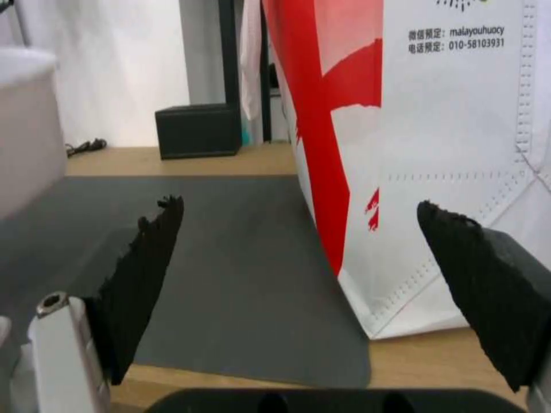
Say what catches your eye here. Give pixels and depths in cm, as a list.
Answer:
- bag [437, 143]: 18.3 cm

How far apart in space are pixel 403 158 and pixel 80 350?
186 mm

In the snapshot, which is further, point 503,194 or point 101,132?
point 101,132

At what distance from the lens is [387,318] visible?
21.7 centimetres

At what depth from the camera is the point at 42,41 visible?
891mm

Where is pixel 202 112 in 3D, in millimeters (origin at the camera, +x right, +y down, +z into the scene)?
(-186, -174, 703)

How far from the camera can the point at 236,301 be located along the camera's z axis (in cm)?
28.1

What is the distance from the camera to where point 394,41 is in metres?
0.173

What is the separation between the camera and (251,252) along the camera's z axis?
0.355m

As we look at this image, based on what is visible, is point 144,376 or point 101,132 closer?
point 144,376

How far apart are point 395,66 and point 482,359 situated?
17.5 cm

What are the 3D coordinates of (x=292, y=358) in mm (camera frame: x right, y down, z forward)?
(12, 91, 220)

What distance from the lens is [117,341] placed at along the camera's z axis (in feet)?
0.254

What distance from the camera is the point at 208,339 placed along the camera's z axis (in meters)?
0.243

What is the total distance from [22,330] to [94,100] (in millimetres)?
813

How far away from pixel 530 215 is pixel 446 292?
68 mm

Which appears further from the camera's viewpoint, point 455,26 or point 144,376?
point 144,376

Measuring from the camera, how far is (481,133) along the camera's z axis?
0.180 metres
